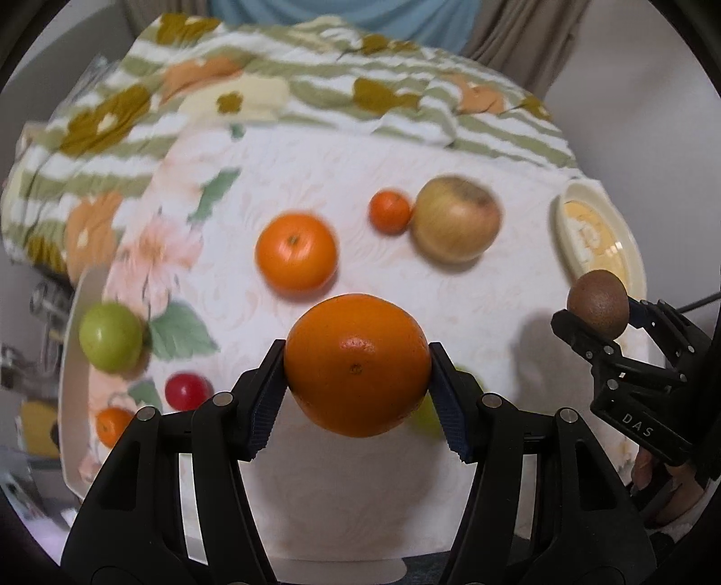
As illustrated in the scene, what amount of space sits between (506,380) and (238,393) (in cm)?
20.7

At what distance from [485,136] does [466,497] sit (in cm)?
79.2

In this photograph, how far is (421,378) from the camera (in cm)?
9.4

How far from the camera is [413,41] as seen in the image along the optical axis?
3.348 feet

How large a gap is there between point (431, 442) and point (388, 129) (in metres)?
0.519

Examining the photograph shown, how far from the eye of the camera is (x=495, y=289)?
229 mm

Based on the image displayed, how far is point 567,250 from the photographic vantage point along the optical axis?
24.4 centimetres

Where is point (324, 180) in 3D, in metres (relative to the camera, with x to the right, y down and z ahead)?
(-0.032, -0.089, 0.249)

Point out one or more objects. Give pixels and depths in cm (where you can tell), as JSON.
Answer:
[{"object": "small mandarin", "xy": [390, 212], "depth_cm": 21.5}, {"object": "red fruit", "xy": [187, 390], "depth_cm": 14.3}, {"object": "green fruit", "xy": [111, 336]}, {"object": "tangerine", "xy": [295, 252], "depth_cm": 17.1}]

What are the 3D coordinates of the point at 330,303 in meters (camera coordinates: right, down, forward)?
(-0.011, 0.011, 0.104)

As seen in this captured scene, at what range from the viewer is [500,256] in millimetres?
244

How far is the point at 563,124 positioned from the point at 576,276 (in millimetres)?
1144

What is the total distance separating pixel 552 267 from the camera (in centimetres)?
25.1

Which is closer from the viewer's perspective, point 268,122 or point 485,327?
point 485,327

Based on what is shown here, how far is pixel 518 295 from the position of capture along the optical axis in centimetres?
23.0

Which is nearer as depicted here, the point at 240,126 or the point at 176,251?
the point at 176,251

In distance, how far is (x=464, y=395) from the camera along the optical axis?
0.076 m

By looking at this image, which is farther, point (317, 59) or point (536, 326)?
point (317, 59)
